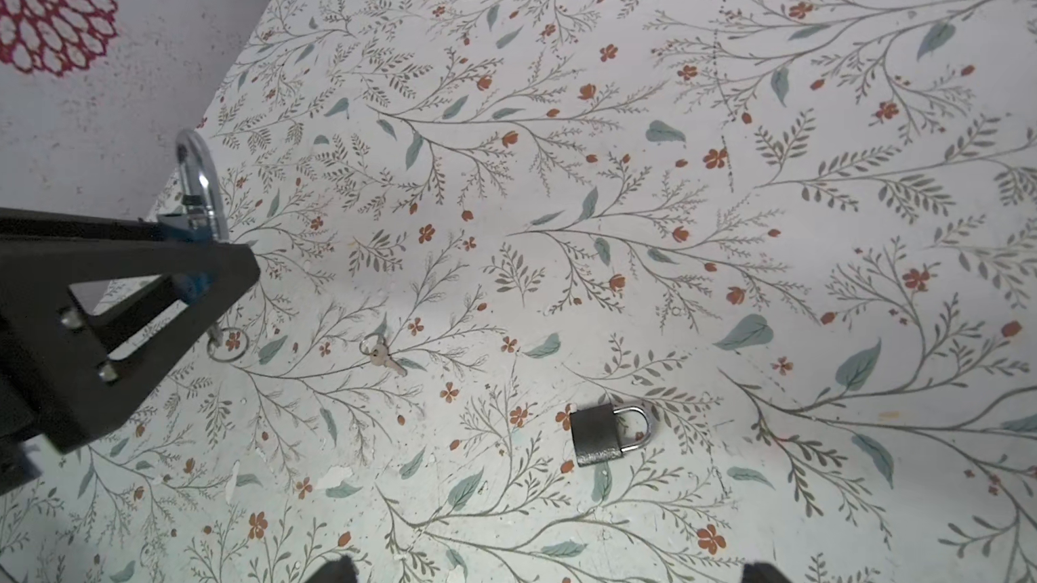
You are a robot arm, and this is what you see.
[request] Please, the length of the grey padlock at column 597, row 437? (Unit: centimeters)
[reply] Probably 5.2 centimeters.
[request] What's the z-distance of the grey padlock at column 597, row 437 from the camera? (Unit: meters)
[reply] 0.278 meters from the camera.
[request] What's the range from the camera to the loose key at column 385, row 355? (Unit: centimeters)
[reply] It's 35.8 centimeters away.
